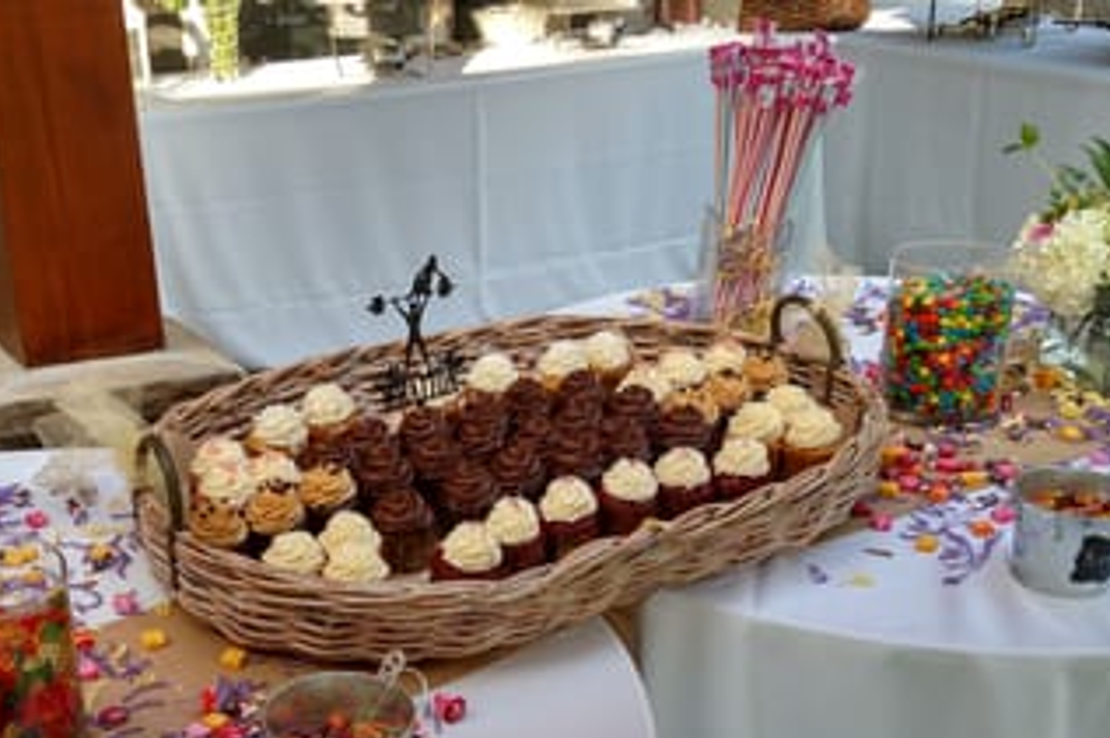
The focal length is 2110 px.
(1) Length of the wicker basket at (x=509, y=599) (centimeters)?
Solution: That's around 69.1 centimeters.
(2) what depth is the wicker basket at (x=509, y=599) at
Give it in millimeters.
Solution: It's about 1932 millimeters away.
